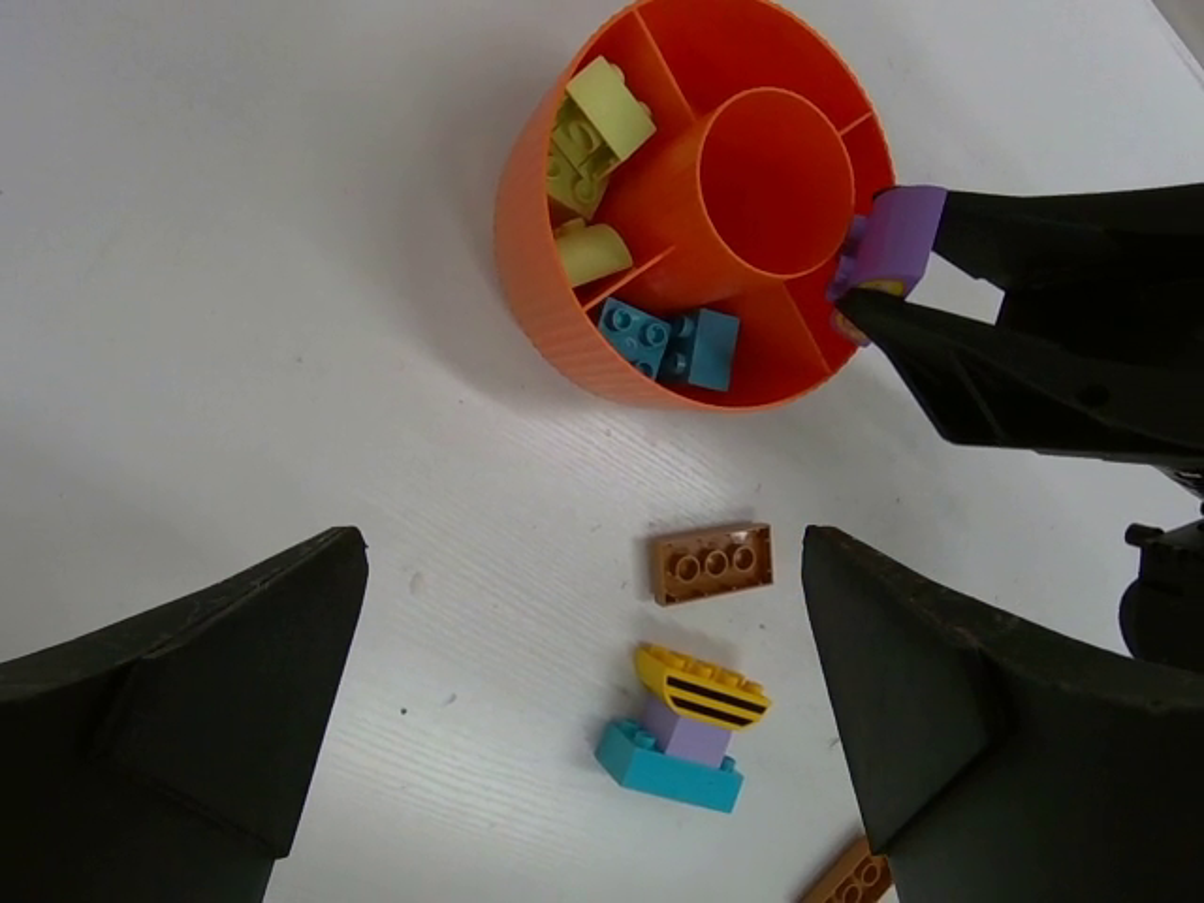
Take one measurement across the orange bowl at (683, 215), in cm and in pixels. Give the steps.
Real span ≈ 11.9 cm
Opposite edges: (511, 159), (841, 235)
Apparent span = √((841 − 511)² + (235 − 159)²) = 339 px
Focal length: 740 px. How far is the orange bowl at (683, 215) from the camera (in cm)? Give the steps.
Distance = focal length × real span / apparent span = 740 × 11.9 / 339 = 26.0 cm
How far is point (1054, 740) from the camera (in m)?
0.07
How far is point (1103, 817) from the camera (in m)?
0.06
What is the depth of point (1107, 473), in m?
0.49
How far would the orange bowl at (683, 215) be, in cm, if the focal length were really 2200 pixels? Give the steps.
Distance = focal length × real span / apparent span = 2200 × 11.9 / 339 = 77.2 cm
